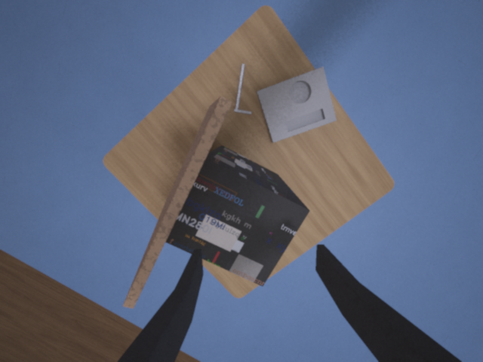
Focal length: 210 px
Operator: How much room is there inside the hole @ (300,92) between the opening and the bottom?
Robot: 7 millimetres
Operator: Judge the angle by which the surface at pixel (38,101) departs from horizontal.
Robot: 0°
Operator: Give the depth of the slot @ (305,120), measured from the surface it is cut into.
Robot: 6 millimetres
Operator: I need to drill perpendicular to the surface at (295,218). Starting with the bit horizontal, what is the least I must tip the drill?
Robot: 90°
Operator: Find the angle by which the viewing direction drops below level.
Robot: 77°
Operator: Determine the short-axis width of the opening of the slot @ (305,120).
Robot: 13 millimetres
